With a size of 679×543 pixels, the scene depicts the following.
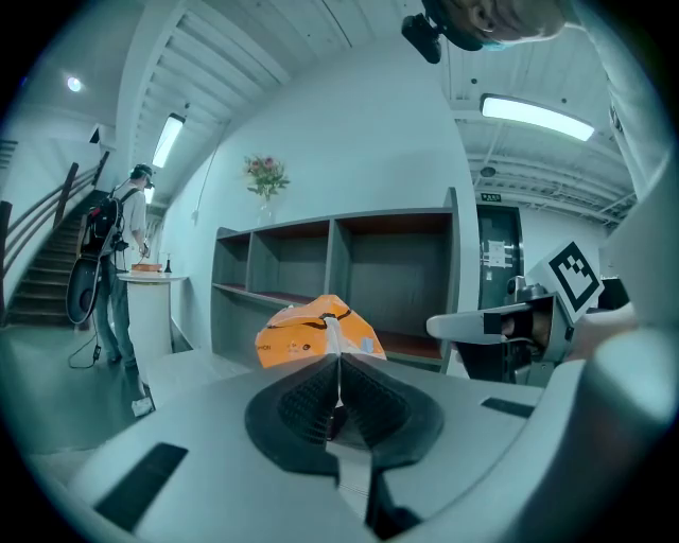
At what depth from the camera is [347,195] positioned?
0.48 meters

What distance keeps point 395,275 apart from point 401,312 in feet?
0.33

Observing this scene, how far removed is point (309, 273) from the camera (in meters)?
0.54

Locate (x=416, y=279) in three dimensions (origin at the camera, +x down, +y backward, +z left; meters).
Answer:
(0.017, -0.390, -0.198)

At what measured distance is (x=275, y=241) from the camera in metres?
0.58

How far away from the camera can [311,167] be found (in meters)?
0.56

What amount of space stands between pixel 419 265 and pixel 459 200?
0.678 ft

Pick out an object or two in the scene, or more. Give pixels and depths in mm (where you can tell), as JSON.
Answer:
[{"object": "person", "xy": [123, 265]}, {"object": "pack", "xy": [309, 331], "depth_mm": 124}]

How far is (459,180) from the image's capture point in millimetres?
340

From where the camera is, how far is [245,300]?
67.9 cm

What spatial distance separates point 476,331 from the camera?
0.394ft

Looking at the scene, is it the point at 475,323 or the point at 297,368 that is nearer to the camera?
the point at 297,368

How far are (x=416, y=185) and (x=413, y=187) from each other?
1.1cm

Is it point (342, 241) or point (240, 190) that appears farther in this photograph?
point (240, 190)

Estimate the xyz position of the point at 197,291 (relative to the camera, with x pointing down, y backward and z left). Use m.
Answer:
(0.152, -1.065, 1.163)

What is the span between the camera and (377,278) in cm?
43.6

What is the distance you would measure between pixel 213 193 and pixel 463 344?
1.70 metres

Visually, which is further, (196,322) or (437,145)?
(196,322)
